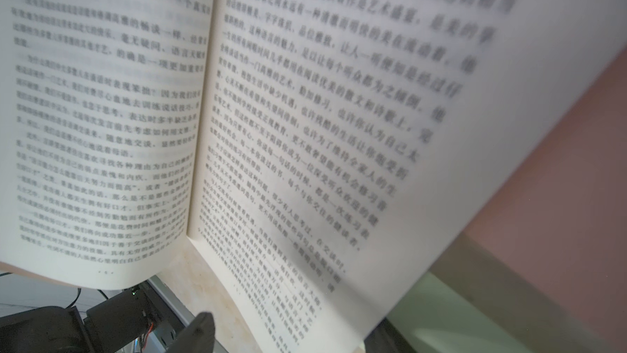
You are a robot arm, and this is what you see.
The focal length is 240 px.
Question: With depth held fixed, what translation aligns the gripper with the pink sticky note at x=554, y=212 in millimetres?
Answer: 69 mm right; 53 mm up.

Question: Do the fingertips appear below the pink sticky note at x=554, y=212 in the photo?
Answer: Yes.

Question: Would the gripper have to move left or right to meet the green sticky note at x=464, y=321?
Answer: Right.

